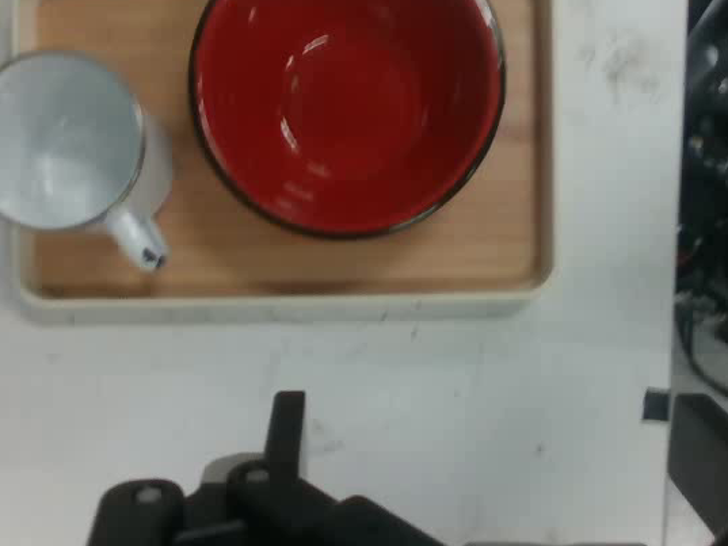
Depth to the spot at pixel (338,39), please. 46 cm
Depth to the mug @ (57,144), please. 41 cm
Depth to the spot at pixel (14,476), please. 47 cm
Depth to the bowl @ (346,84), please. 46 cm
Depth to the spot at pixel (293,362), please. 47 cm
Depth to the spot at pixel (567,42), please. 47 cm
